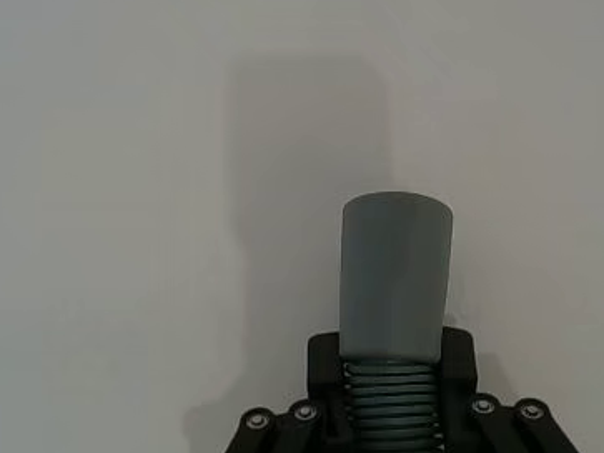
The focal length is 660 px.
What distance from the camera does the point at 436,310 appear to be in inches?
6.35

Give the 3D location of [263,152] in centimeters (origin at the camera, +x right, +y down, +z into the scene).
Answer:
(-1.1, -2.1, 19.5)

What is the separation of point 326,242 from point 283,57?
0.193ft

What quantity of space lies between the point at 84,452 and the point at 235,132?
9.8cm

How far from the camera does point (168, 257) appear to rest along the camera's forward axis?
0.188 metres

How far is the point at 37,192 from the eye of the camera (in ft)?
0.645

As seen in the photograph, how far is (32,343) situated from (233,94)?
0.091 meters

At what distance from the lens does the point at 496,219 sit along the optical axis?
7.30 inches

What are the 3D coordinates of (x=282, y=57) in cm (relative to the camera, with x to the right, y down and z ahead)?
(-0.6, -5.1, 20.3)

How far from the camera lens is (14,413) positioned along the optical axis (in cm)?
17.8

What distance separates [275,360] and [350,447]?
37 mm

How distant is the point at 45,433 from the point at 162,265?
0.177ft

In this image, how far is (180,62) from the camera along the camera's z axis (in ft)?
0.670

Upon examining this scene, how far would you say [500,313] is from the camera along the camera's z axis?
17.9 cm

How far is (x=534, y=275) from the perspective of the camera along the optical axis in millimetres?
180

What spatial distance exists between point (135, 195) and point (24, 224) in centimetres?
3.2

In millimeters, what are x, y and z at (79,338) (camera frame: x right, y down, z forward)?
(-61, 31, 183)

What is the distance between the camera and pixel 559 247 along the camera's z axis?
0.181 m
